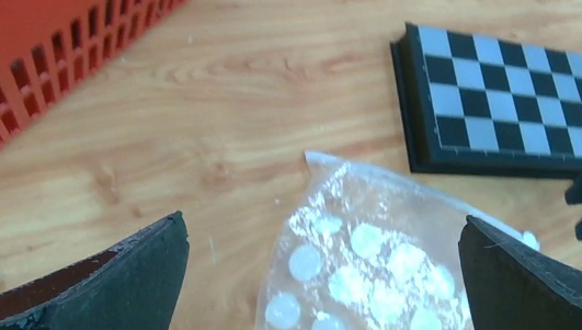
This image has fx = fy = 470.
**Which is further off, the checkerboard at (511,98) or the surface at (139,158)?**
The checkerboard at (511,98).

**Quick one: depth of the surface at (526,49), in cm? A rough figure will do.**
About 54 cm.

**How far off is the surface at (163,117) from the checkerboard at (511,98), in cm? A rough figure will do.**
About 36 cm.

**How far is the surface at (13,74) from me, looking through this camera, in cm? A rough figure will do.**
About 31 cm.

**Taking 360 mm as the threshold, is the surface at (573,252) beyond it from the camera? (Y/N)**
Y.

